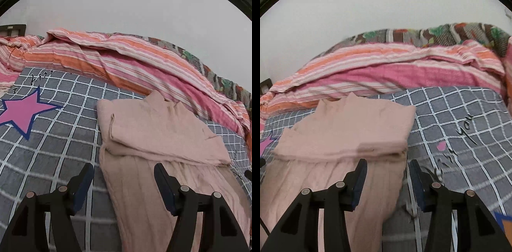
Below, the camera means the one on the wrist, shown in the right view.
Seen from the camera, the blanket seen at column 473, row 135 lies at a depth of 20.4 cm.
In the real scene, the blanket seen at column 473, row 135 and the garment seen at column 347, row 128 are separated by 28.4 cm, point to point.
Between the spot at pixel column 435, row 188 and the garment seen at column 347, row 128, the one that lies farther from the camera is the garment seen at column 347, row 128.
The spot at pixel column 414, row 161 is at a depth of 10.5 cm.
